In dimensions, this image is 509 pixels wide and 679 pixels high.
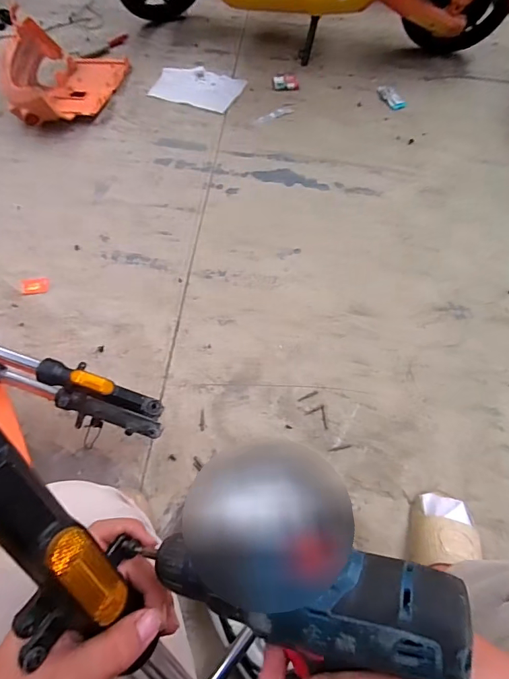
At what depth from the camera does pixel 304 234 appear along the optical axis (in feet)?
3.742

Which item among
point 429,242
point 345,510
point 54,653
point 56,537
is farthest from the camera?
point 429,242

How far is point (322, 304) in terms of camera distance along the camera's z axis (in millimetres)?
1021

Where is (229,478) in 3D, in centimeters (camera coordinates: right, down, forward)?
(-4.9, 27.1, 80.2)

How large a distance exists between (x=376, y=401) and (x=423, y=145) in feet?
2.745

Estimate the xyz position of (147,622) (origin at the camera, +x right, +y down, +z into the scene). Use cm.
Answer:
(-6.7, 17.7, 25.9)

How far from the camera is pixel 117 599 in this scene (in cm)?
24.7

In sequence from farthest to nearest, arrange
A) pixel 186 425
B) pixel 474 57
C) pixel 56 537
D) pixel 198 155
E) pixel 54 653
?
1. pixel 474 57
2. pixel 198 155
3. pixel 186 425
4. pixel 54 653
5. pixel 56 537

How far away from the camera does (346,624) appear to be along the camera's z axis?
19.9cm

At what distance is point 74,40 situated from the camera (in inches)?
64.07

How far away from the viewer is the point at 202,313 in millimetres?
1024

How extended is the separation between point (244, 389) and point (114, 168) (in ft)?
2.699

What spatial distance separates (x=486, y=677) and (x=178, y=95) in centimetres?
162.8

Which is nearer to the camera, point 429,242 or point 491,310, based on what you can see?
point 491,310

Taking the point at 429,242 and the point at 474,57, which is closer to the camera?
the point at 429,242

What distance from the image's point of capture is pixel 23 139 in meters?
1.358

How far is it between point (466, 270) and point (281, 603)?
0.882 metres

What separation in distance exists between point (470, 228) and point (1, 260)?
4.093 ft

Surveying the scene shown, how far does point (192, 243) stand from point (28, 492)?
38.63 inches

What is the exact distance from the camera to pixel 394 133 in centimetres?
129.7

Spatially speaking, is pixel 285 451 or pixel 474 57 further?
pixel 474 57

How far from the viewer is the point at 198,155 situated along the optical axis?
1284mm

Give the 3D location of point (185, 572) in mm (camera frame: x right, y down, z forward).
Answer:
(-42, 141, 250)
